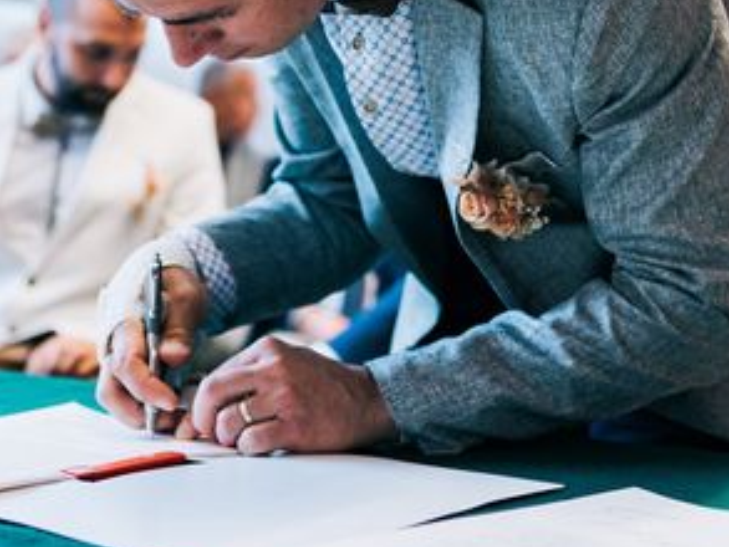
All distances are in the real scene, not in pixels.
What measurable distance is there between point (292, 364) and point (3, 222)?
207 centimetres

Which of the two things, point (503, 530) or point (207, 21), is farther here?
point (207, 21)

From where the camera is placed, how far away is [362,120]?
1665mm

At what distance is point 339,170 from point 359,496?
65 centimetres

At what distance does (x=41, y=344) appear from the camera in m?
3.36

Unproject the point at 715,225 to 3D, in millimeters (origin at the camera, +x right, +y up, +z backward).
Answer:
(284, 40, -1447)

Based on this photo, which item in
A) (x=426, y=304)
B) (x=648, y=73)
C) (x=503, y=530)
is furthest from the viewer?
(x=426, y=304)

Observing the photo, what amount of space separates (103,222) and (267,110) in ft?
13.2

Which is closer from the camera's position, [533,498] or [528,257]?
[533,498]

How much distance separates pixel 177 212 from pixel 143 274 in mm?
1933

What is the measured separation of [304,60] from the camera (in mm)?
1723

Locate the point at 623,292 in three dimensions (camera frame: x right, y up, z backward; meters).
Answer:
(0.21, -0.02, -1.47)

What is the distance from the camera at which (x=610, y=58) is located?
1.42 meters

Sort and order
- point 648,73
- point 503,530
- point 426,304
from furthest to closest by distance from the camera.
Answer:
1. point 426,304
2. point 648,73
3. point 503,530

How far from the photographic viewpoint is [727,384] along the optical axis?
5.28 feet

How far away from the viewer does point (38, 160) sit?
3441mm

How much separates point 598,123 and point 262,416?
365mm

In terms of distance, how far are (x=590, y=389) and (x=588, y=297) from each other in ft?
0.25

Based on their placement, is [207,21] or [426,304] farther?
[426,304]

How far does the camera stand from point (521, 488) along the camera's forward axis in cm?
132

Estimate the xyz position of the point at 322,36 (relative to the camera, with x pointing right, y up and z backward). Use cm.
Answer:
(-4, 23, -169)

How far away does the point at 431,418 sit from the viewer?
146 cm

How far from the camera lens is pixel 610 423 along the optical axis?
5.73ft
